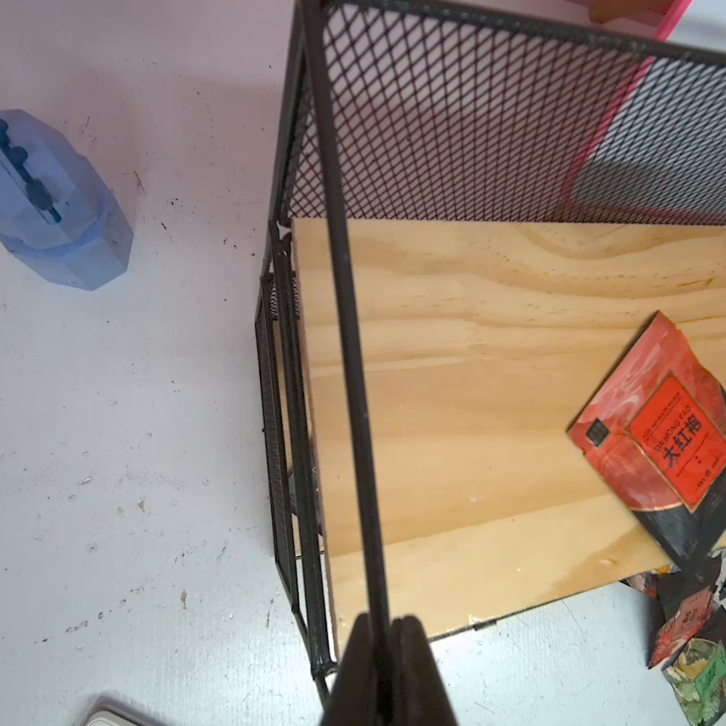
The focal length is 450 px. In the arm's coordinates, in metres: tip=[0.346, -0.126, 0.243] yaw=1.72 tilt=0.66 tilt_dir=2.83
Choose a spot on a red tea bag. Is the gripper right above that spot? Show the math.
Red tea bag: pixel (676, 449)
Spot straight below the gripper: (310, 550)
Error right in the image ≈ 0.166 m
Error up in the image ≈ 0.035 m
Image right, in the arm's axes = (cos(yaw), sin(yaw)) = (cos(1.72), sin(1.72)) = (-0.149, 0.989)
Image up, in the arm's axes = (-sin(yaw), cos(yaw)) = (-0.989, -0.149)
Move = error right * image right + error up * image up = 0.166 * (-0.149, 0.989) + 0.035 * (-0.989, -0.149) = (-0.059, 0.159) m
Target = tip + move = (0.346, -0.126) + (-0.059, 0.159) = (0.287, 0.033) m
Distance to move = sqrt((-0.059)^2 + 0.159^2) = 0.170 m
Lined up (within 0.02 m)? 0.170 >= 0.02, so no
